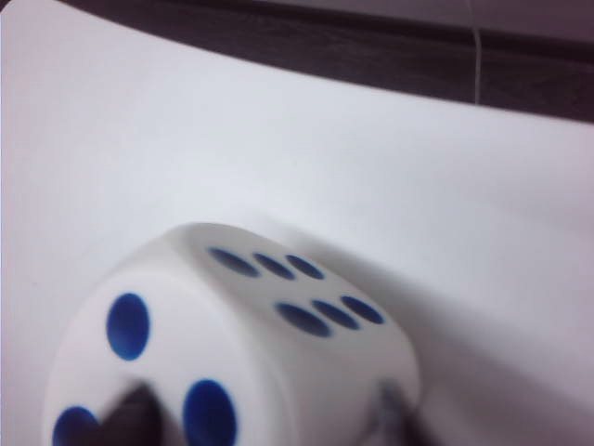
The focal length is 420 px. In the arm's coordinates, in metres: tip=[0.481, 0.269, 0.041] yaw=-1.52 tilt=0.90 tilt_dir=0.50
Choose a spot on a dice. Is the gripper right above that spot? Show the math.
Dice: pixel (232, 344)
Where the gripper would land: (262, 386)
Gap right in the picture: about 0.000 m
Gap up in the picture: about 0.009 m
Picture right, in the arm's axes = (cos(yaw), sin(yaw)) = (cos(-1.52), sin(-1.52)) = (0.051, -0.999)
Picture up, in the arm's axes = (-sin(yaw), cos(yaw)) = (0.999, 0.051)
Move = gap right * picture right + gap up * picture up = 0.000 * (0.051, -0.999) + 0.009 * (0.999, 0.051) = (0.009, 0.000) m
New position = tip + move = (0.481, 0.269) + (0.009, 0.000) = (0.490, 0.269) m
Distance to move = sqrt(0.009^2 + 0.000^2) = 0.009 m
Lined up (within 0.02 m)? 0.009 < 0.02, so yes
